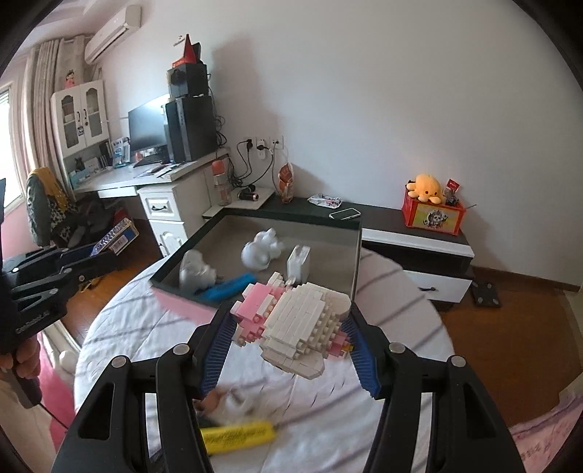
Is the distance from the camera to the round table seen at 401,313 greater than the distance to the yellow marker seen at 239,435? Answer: yes
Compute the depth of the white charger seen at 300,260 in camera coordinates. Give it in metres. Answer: 0.310 m or so.
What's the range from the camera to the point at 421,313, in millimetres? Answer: Roughly 274 mm from the viewpoint.
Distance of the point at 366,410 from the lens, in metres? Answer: 0.180 m.
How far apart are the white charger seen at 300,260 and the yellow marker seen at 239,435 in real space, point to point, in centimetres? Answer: 23.3 cm
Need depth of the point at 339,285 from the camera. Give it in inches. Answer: The depth is 13.0 in.
